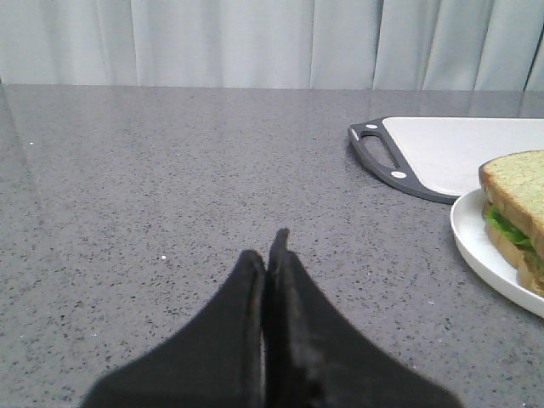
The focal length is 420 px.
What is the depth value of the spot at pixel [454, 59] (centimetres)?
74.6 cm

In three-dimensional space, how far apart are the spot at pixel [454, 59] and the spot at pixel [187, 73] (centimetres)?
47.7 cm

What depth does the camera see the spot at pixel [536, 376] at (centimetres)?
22.4 cm

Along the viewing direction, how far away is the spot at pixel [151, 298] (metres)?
0.276 m

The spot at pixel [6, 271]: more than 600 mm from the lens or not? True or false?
False

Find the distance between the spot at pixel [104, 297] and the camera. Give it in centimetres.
27.7 cm

